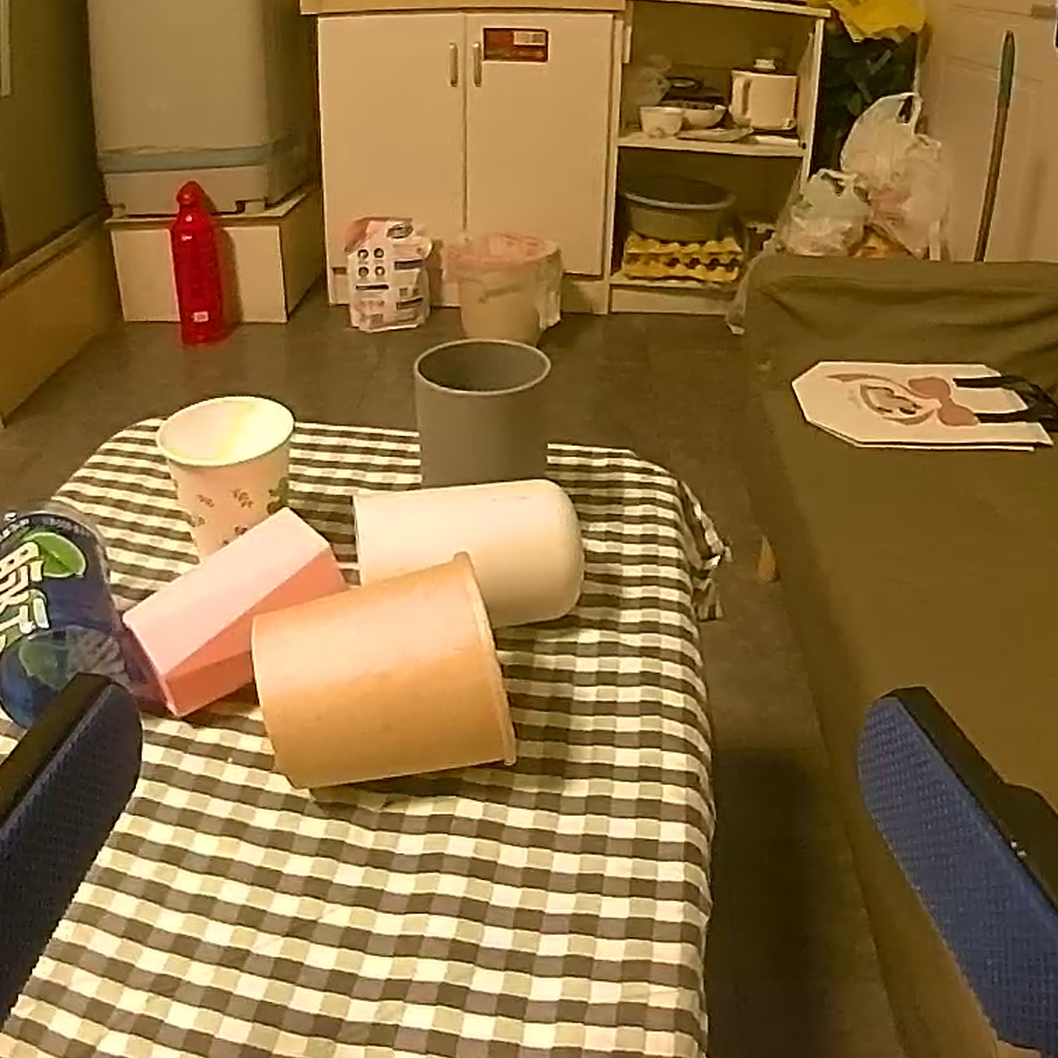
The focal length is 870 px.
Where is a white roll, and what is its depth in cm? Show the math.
Pixel: (516, 529)
Endpoints: (360, 565), (582, 547)
Size in the image = sqrt((582 - 360)**2 + (565 - 547)**2) = 223 px
Physical size ~ 10.0 cm
Depth = focal length * physical size / size in the image = 870 * 10.0 / 223 = 39.0 cm
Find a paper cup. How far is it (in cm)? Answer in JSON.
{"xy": [220, 446], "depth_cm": 44.3}
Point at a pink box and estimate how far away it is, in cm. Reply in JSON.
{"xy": [196, 622], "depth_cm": 34.6}
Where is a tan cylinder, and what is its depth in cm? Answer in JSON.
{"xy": [383, 680], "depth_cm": 29.5}
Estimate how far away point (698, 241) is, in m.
2.102
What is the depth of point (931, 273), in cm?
111.8
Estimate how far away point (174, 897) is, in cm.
27.5
